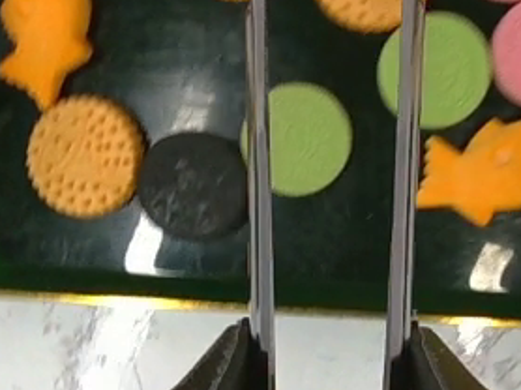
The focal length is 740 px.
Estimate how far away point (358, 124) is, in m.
0.300
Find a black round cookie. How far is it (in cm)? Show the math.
Position in the image: (195, 175)
Opposite edges: (139, 186), (246, 186)
Size in pixels = 246 − 139 = 107 px
True size ≈ 4.4 cm
Distance from the camera = focal length × true size / size in pixels = 740 × 4.4 / 107 = 30.4 cm
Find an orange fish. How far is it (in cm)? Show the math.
Position in the image: (512, 162)
Opposite edges: (481, 131), (504, 210)
Size in pixels = √((504 − 481)² + (210 − 131)²) = 82 px
True size ≈ 3.2 cm
Distance from the camera = focal length × true size / size in pixels = 740 × 3.2 / 82 = 28.9 cm
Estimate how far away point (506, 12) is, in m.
0.291
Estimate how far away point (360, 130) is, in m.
0.301
